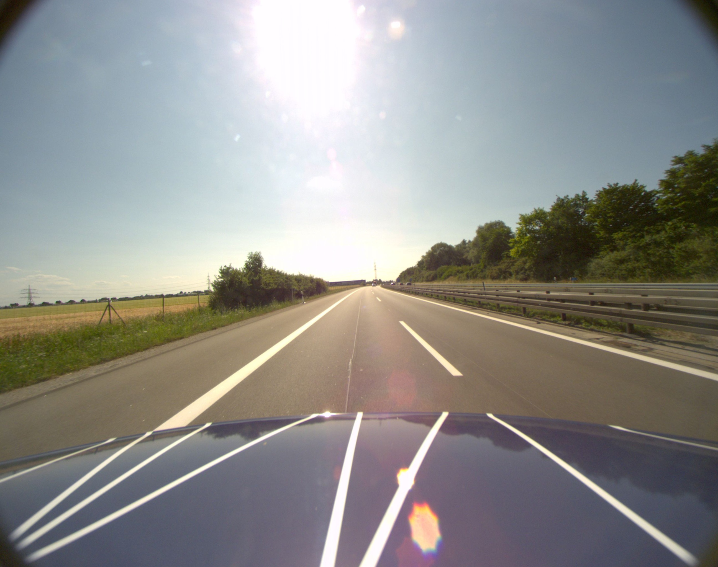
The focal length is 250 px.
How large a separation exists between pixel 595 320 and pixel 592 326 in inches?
29.3

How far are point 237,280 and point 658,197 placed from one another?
122 ft

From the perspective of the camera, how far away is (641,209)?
23497 millimetres

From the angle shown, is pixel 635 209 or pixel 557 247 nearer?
pixel 635 209

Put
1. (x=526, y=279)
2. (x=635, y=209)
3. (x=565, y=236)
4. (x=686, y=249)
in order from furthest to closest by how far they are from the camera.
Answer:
(x=526, y=279)
(x=565, y=236)
(x=635, y=209)
(x=686, y=249)

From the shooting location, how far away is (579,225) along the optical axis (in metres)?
31.9

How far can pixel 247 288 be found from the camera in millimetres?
17687

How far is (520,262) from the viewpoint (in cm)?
4175

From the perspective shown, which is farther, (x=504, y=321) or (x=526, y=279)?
(x=526, y=279)

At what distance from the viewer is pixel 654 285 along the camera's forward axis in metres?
17.0

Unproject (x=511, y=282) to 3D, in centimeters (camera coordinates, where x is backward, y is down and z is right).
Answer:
(-4053, -62, 2434)

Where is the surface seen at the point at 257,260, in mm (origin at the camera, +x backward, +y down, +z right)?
(-20929, -2160, -8542)

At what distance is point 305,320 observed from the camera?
12152 mm

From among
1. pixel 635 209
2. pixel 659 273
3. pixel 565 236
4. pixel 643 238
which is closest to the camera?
pixel 659 273

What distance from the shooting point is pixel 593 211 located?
26628mm

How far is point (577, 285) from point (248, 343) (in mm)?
28026

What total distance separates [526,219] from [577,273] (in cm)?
1022

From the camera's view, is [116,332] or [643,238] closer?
[116,332]

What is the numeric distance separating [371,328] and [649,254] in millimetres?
26902

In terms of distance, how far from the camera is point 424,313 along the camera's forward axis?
13.6 metres

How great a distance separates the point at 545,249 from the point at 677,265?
1620cm

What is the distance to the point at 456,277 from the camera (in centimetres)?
7238

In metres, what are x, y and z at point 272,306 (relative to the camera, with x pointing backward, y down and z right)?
(-18.79, 1.54, -6.58)
